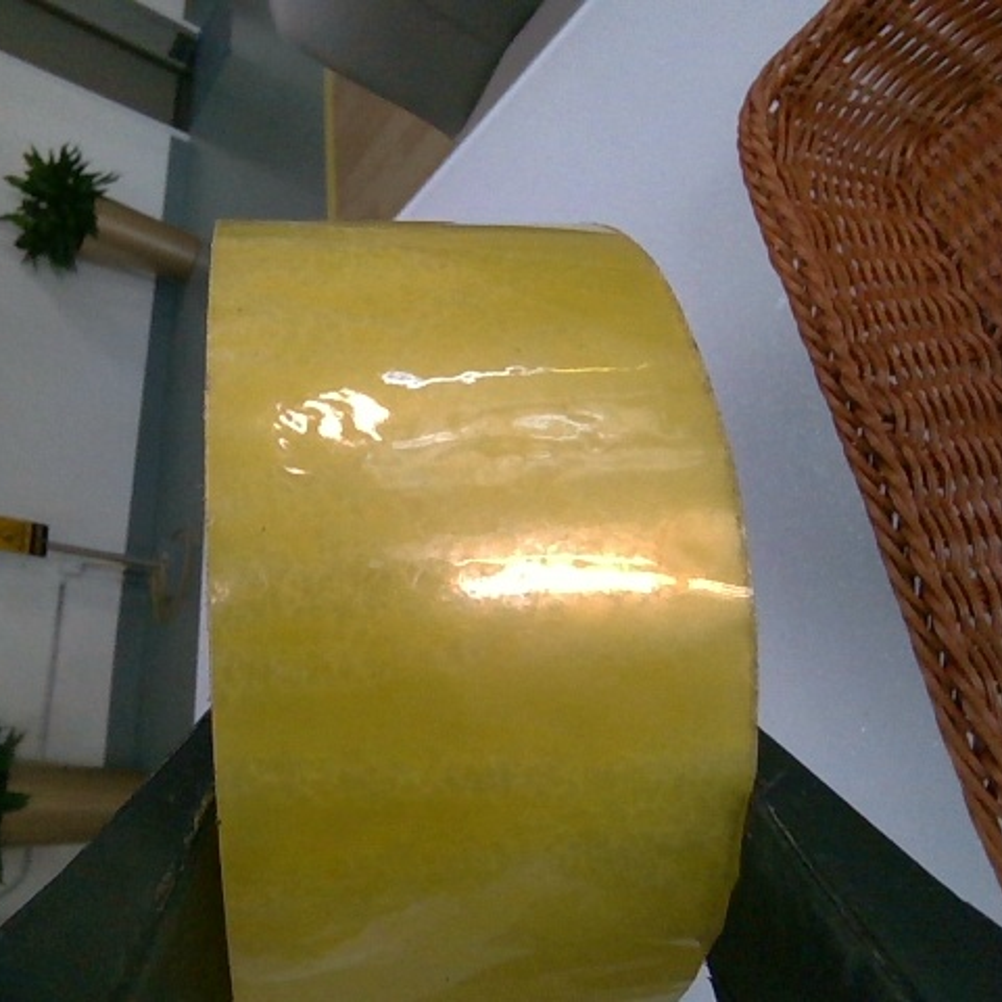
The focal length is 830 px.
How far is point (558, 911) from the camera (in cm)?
7.6
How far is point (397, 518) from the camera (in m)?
0.073
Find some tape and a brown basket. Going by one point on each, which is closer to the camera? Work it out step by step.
Tape: pixel (481, 600), depth ≈ 7.3 cm
Brown basket: pixel (904, 134), depth ≈ 33.3 cm
Compare the depths: 7.3 < 33.3
Closer to the camera: tape
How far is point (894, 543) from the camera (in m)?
0.255
